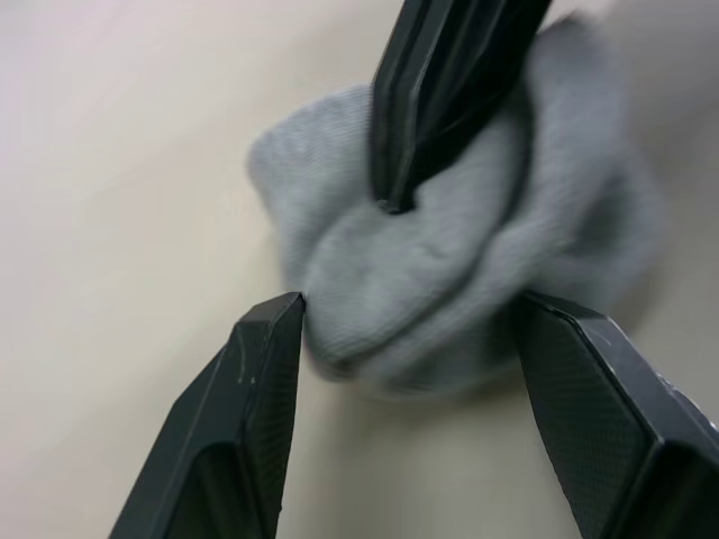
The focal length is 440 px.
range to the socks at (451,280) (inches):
3.3
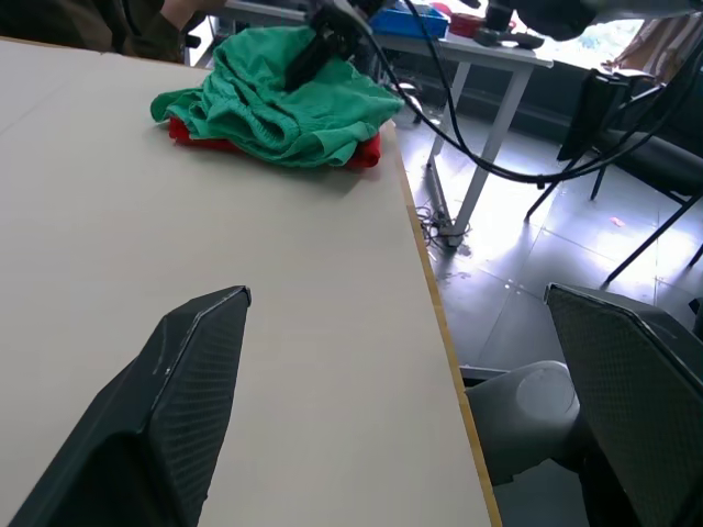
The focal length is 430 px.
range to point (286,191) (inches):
16.0
